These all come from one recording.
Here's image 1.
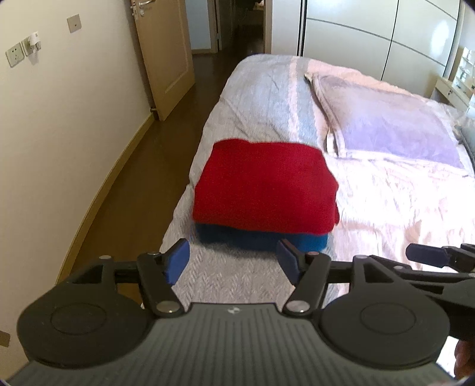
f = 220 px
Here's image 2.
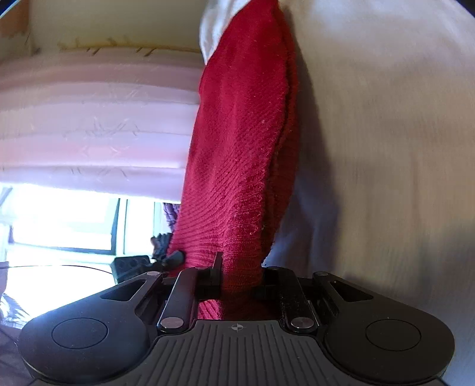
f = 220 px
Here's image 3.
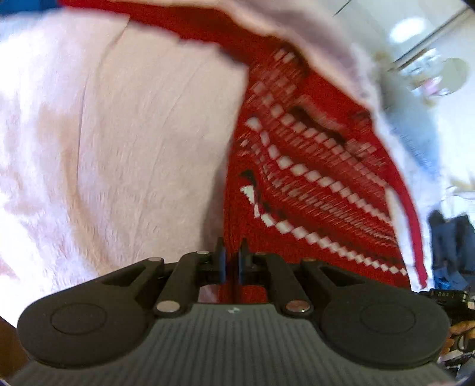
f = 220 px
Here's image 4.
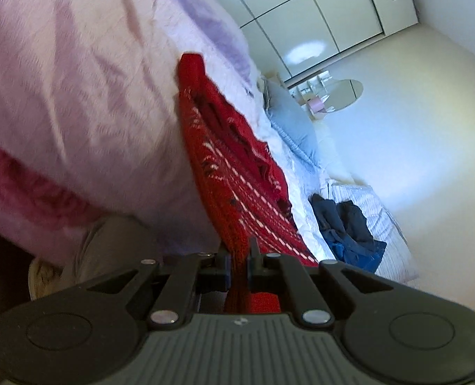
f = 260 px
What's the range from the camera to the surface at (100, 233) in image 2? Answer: 168.7 centimeters
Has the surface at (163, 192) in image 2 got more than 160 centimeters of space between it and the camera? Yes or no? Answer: No
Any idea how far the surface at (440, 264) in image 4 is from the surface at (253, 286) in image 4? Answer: 169.4 centimeters
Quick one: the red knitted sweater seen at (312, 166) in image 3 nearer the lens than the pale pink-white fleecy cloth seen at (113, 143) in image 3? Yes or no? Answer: No
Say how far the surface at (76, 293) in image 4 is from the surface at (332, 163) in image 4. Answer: 187.0 centimeters
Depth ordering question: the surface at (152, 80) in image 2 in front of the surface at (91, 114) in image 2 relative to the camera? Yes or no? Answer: No
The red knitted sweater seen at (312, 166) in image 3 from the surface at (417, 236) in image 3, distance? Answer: 41.5 centimeters
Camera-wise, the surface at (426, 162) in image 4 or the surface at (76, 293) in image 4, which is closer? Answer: The surface at (76, 293) in image 4
